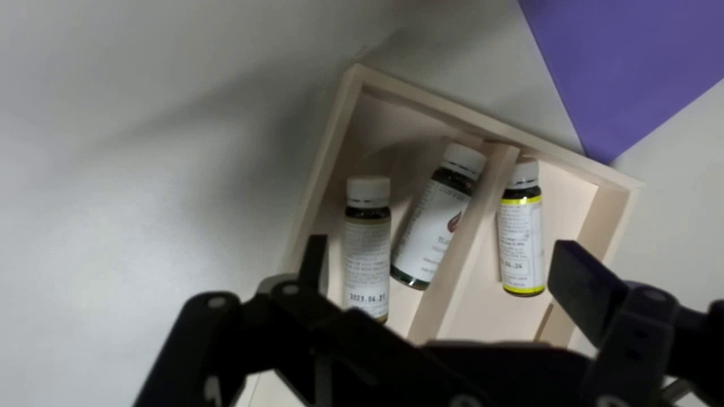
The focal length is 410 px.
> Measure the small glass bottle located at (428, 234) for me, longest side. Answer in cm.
about 7.7 centimetres
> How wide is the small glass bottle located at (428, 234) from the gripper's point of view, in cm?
about 2.2 centimetres
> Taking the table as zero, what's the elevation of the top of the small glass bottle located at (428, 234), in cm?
about 2.8 centimetres
